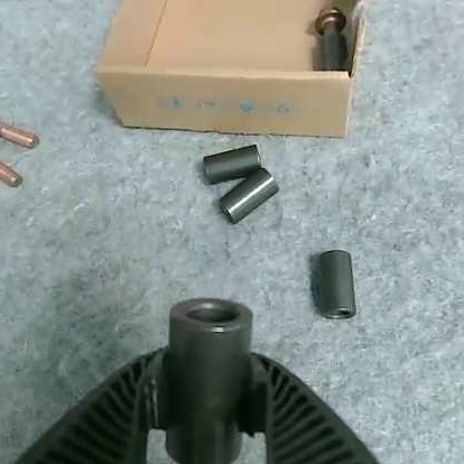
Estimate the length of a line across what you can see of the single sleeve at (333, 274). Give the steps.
True span: about 3.6 cm
Edges: (331, 251), (337, 318)
Span in pixels = sqrt((337 - 331)^2 + (318 - 251)^2) = 67 px
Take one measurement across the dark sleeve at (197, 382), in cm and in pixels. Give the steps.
True span: about 2.2 cm
Edges: (154, 377), (249, 389)
Span in pixels = sqrt((249 - 154)^2 + (389 - 377)^2) = 96 px
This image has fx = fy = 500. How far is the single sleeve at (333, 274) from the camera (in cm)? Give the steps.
Distance = focal length * true span / span in pixels = 500 * 3.6 / 67 = 26.9 cm
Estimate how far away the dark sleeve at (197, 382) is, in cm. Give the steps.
Distance = focal length * true span / span in pixels = 500 * 2.2 / 96 = 11.5 cm
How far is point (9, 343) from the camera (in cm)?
30.6
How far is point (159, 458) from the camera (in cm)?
26.3
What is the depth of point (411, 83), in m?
0.323
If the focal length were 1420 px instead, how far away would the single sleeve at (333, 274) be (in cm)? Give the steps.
Distance = focal length * true span / span in pixels = 1420 * 3.6 / 67 = 76.3 cm
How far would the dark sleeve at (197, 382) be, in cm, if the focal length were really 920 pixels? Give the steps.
Distance = focal length * true span / span in pixels = 920 * 2.2 / 96 = 21.1 cm
